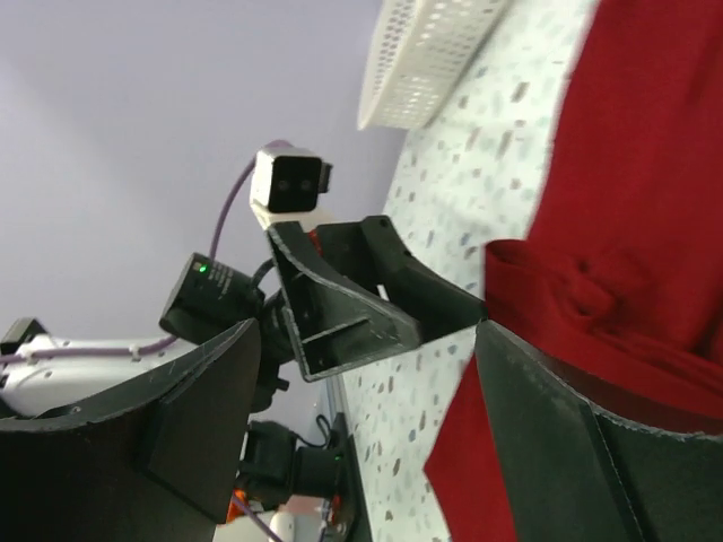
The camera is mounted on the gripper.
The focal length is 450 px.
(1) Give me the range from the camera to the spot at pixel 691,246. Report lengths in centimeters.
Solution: 18.1 cm
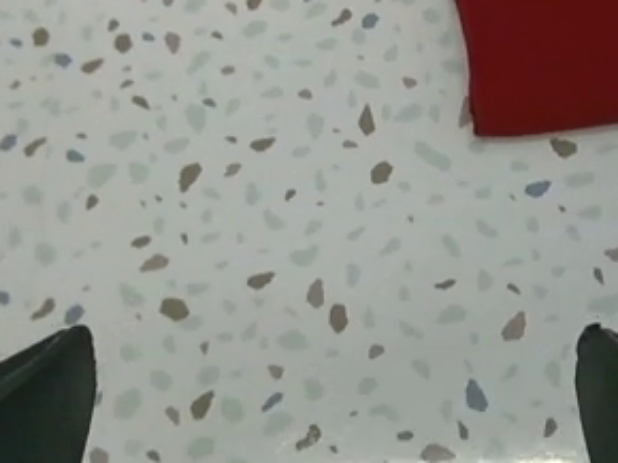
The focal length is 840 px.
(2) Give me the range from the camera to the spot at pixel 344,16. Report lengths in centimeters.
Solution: 66.2 cm
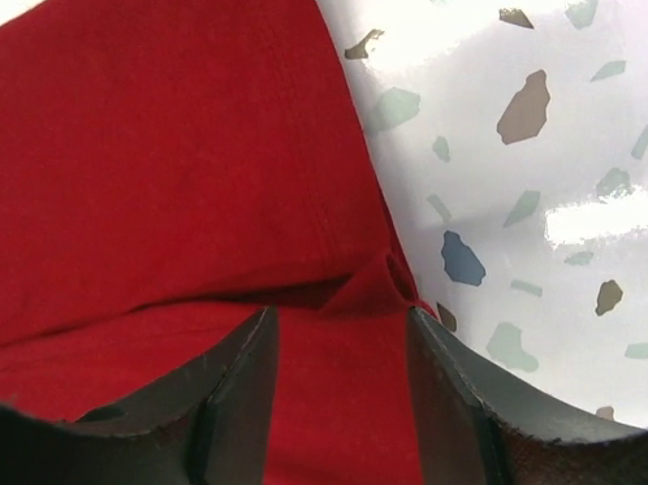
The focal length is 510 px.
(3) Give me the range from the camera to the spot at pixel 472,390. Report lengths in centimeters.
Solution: 8.4 cm
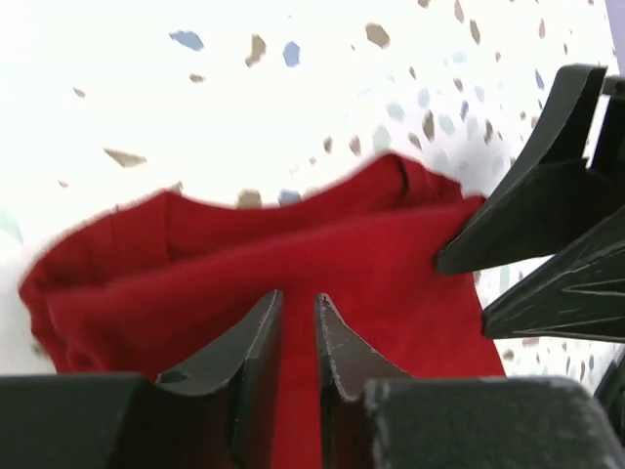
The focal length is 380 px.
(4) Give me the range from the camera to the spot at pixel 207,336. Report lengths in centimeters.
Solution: 15.6 cm
